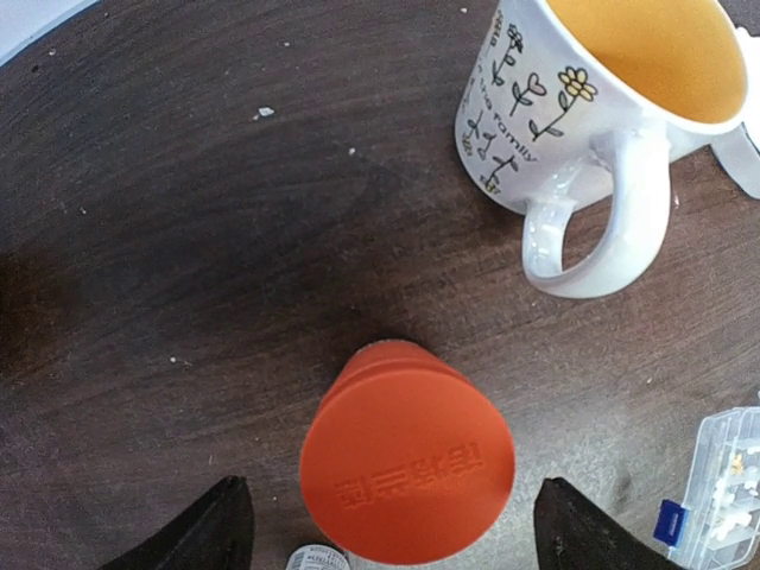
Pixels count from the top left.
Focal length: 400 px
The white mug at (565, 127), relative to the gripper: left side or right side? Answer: Right
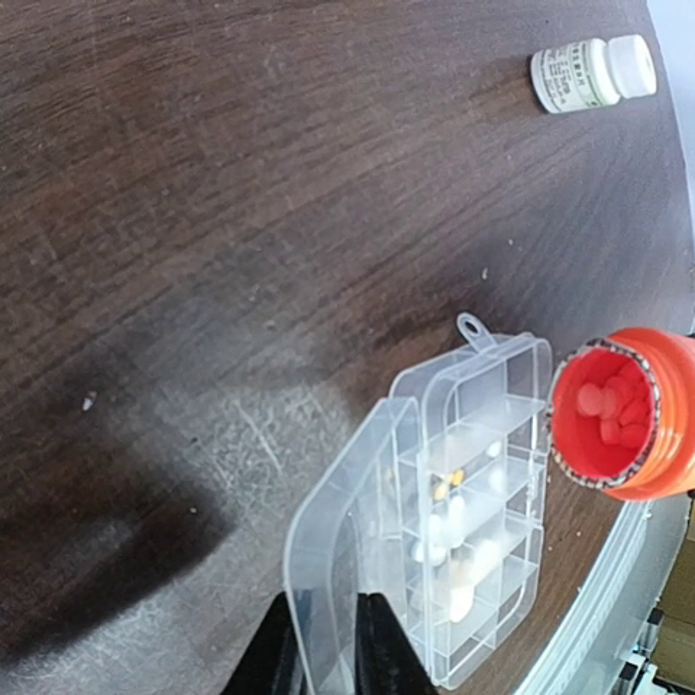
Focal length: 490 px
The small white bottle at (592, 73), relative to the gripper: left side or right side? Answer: Right
